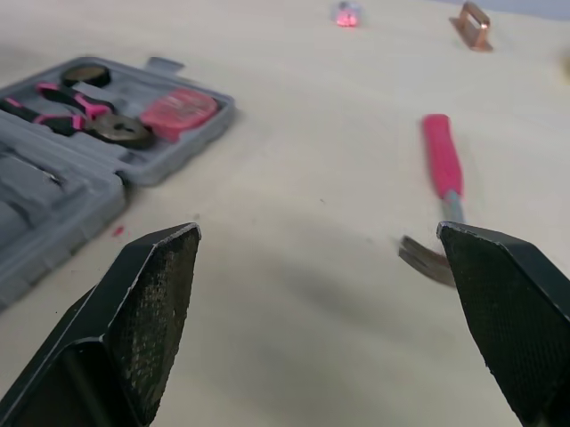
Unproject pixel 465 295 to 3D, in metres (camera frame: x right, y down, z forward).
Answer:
(0.045, 0.022, 0.088)

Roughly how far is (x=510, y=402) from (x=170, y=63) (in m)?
0.43

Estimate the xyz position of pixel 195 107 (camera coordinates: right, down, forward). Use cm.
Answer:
(-7.7, -8.7, 29.6)

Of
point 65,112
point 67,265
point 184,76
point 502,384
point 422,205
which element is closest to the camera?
point 502,384

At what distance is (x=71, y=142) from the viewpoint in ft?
0.86

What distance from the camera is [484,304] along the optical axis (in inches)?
3.10

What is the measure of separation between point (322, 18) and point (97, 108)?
36.7 centimetres

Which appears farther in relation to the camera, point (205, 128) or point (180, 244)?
point (205, 128)

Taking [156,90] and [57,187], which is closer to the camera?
[57,187]

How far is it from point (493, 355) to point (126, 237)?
8.09 inches

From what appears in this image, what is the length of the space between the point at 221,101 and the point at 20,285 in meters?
0.20

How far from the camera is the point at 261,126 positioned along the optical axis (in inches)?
12.29

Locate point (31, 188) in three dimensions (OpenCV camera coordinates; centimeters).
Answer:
(-17.1, -1.4, 23.1)

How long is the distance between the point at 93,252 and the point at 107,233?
1.5 centimetres

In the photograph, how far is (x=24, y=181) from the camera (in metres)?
0.23

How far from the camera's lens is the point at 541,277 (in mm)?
64

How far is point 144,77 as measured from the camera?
13.64 inches

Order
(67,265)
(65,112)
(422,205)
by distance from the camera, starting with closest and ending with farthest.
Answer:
(67,265) → (422,205) → (65,112)

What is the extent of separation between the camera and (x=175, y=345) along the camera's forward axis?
7.7cm

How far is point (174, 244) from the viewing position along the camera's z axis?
0.270 ft

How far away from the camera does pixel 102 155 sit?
0.825 ft

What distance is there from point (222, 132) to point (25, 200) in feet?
0.50

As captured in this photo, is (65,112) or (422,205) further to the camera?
(65,112)
